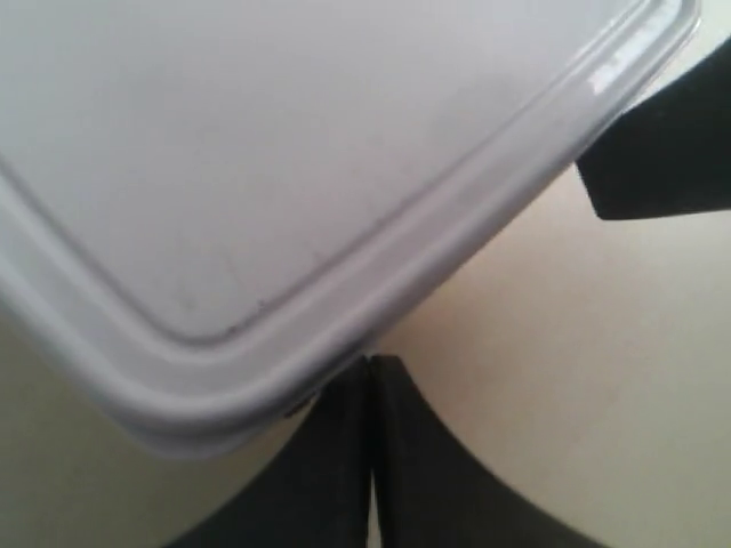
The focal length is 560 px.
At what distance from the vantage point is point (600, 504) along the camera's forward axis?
17.0 cm

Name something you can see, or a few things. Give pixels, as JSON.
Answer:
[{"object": "container", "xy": [284, 147]}]

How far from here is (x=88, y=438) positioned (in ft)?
0.470

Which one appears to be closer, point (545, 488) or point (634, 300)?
point (545, 488)

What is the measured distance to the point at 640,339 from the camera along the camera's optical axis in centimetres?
18.9

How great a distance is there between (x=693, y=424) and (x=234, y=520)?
17.5cm

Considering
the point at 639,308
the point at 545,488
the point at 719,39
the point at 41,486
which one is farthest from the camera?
the point at 719,39

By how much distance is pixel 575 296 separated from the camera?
0.616ft

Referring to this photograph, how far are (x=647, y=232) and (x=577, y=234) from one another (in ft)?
0.093

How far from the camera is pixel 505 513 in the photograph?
0.211 feet

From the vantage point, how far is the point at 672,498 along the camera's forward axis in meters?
0.176

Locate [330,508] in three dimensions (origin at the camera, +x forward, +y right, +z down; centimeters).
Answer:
(6.5, -0.4, 3.0)

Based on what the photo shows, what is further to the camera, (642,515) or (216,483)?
(642,515)

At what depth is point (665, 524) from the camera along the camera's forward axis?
173 mm

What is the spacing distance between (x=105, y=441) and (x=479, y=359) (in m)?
0.106

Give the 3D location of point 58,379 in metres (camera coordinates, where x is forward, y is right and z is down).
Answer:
(0.145, -0.078, 0.033)

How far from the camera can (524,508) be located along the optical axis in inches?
2.59

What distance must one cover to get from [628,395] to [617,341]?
0.017 m
